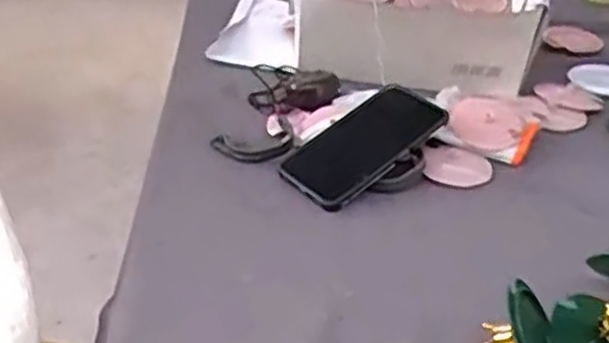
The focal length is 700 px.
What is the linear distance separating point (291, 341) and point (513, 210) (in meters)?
0.274

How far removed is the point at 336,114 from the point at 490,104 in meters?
0.165

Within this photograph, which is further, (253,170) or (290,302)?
(253,170)

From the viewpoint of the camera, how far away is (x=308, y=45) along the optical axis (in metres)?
0.815

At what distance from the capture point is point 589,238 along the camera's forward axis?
25.82 inches

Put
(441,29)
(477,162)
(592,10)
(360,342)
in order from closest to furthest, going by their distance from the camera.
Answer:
1. (360,342)
2. (477,162)
3. (441,29)
4. (592,10)

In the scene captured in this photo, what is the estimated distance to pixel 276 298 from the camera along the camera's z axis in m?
0.531

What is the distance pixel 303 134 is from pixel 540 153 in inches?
9.49

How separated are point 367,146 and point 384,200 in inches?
2.80

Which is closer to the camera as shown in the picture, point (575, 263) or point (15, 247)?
point (15, 247)

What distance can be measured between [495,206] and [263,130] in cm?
24.5

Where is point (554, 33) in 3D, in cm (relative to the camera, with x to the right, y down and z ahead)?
(32.2, -17.7, 93.4)

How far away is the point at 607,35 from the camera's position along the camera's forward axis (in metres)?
1.145

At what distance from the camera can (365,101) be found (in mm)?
725

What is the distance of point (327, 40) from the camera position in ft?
2.743

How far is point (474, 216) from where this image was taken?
2.167ft

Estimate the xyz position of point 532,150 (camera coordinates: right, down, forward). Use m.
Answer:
(0.231, -0.021, 0.732)

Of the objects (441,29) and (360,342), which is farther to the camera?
(441,29)

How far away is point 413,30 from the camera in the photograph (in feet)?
2.598

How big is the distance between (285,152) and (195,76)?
0.593ft

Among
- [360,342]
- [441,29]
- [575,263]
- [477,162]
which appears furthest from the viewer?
[441,29]

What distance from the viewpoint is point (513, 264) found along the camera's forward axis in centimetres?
63.1

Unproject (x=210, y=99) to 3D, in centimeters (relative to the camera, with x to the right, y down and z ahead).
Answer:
(-10.4, -8.0, 77.3)
